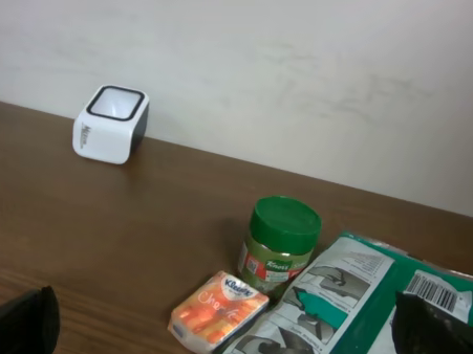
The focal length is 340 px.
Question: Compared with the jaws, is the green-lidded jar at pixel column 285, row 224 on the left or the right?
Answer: It's right for the green-lidded jar at pixel column 285, row 224.

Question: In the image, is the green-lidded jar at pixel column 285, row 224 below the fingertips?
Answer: No.

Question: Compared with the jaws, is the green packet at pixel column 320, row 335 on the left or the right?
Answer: It's right for the green packet at pixel column 320, row 335.

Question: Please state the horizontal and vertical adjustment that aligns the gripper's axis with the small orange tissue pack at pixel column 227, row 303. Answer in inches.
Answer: Move the gripper 0.3 in right and 5.5 in down.

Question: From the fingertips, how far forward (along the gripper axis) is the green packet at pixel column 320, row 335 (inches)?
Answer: 4.4 in along the approach axis.

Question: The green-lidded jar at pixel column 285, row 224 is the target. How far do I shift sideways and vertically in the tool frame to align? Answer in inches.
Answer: To center the green-lidded jar at pixel column 285, row 224 on the tool axis, the gripper moves 2.3 in right and 3.4 in down.

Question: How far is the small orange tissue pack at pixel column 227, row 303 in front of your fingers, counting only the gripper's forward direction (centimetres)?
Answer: That'd be 15.2 cm.

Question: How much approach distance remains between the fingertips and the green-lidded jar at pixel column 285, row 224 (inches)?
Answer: 7.6 in forward.

